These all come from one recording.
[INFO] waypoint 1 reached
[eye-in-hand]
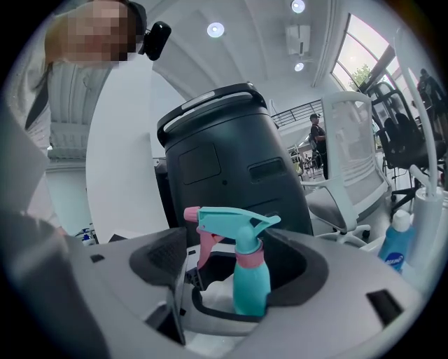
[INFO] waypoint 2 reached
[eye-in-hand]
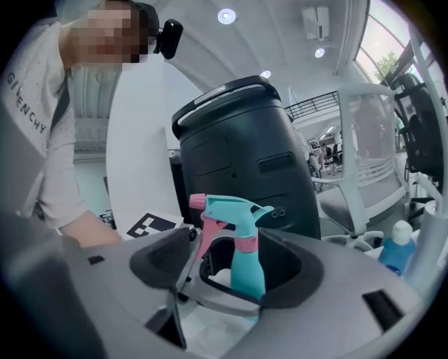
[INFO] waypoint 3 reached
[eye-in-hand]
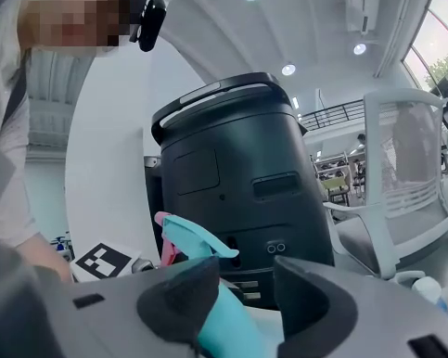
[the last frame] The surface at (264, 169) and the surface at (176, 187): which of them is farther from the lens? the surface at (176, 187)
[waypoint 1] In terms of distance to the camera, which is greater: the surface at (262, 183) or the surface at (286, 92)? the surface at (286, 92)
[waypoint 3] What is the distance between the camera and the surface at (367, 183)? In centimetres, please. 28.2 centimeters
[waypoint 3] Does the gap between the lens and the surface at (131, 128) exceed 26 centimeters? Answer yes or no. yes
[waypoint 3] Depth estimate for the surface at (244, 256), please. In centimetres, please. 34.2 centimeters
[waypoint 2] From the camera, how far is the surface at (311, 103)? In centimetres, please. 380.1 centimeters
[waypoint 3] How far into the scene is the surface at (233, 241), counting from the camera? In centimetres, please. 35.7 centimeters
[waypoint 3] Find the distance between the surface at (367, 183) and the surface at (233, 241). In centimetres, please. 43.1 centimeters
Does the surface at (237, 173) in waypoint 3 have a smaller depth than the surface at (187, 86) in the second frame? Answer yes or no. yes
